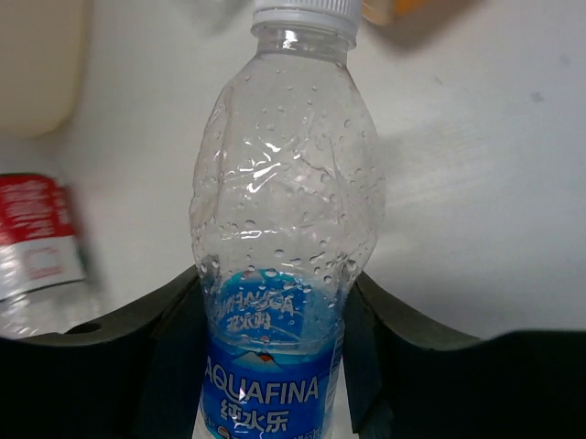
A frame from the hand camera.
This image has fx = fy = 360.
From the camera, how far is the spot at [448, 279]? -> Approximately 205 millimeters.
The spot at [37, 50] nearer to the lens than the spot at [447, 270]? Answer yes or no. -> No.
Can you measure the spot at [318, 35] to the spot at [185, 371]? -> Approximately 102 millimeters.
